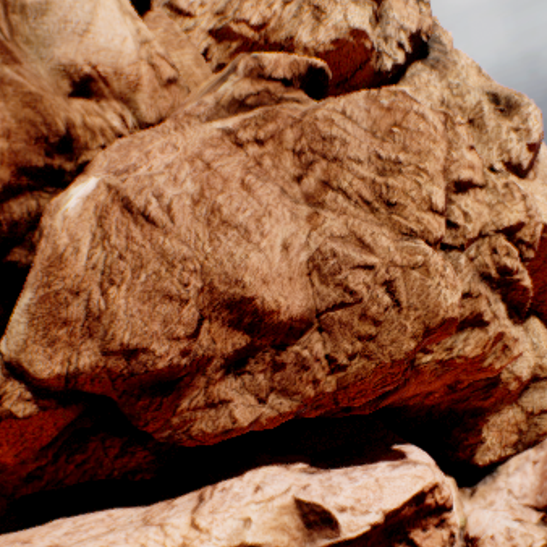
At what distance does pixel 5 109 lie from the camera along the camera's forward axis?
40.5 ft

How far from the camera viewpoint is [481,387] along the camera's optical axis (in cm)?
1683

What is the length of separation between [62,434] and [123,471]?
179cm

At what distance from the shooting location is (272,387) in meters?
12.3

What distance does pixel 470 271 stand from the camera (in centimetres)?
1390

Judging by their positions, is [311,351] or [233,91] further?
[233,91]

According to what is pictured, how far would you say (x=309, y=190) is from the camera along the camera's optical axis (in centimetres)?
1287

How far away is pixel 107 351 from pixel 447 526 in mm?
11034

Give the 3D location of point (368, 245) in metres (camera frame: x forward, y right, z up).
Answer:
(11.92, 2.23, 0.62)

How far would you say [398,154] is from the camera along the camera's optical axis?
13124mm

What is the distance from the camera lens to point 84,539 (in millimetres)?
11637

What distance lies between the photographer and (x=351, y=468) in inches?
535

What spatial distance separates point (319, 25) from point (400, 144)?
20.0 ft

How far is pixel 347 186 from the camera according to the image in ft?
41.8

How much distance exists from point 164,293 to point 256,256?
6.81 feet

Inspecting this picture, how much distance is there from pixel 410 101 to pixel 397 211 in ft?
10.2

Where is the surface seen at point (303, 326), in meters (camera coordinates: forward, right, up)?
(12.00, 0.74, -1.25)

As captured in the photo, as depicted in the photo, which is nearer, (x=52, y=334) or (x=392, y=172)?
(x=52, y=334)

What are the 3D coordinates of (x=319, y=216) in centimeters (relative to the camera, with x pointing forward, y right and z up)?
(1231, 114, 129)

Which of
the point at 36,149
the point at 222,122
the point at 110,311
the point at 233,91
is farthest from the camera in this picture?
the point at 233,91

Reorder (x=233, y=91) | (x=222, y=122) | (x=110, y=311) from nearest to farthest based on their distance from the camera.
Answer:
(x=110, y=311) < (x=222, y=122) < (x=233, y=91)

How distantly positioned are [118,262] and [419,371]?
8310 mm

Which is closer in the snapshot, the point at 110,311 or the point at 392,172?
the point at 110,311
